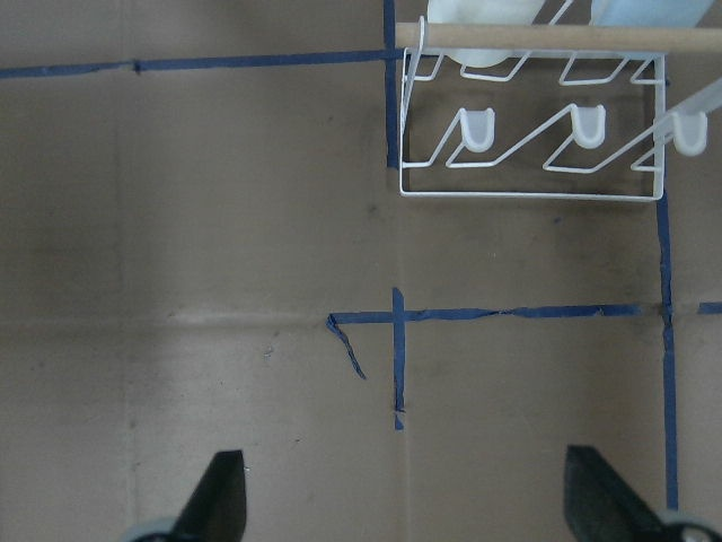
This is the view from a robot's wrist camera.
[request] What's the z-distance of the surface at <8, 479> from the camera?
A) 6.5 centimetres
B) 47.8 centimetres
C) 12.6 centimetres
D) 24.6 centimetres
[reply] B)
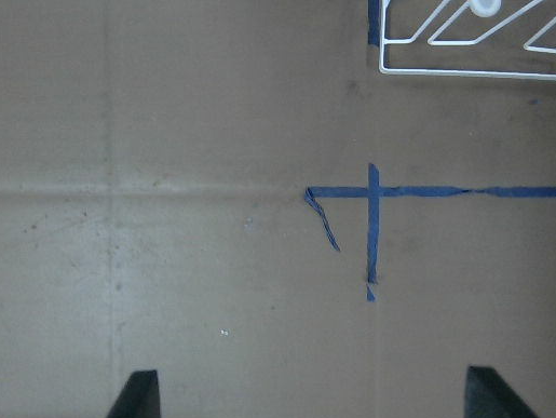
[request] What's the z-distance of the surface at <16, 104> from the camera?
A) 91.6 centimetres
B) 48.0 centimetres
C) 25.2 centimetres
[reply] B)
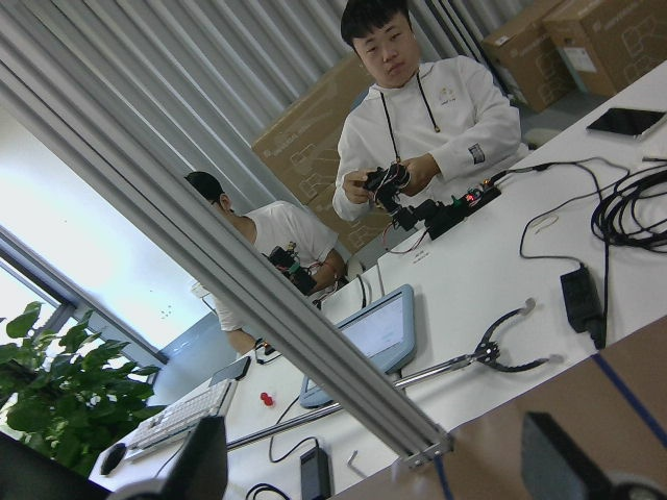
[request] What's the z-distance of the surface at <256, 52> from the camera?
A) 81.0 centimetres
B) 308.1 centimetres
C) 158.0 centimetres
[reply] B)
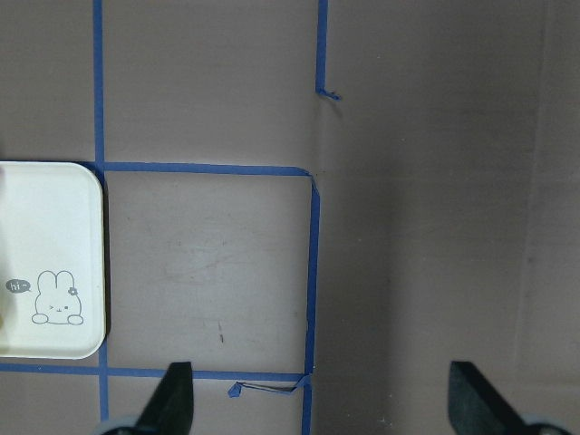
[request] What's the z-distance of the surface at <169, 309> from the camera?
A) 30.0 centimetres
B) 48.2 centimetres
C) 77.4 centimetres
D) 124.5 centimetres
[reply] B)
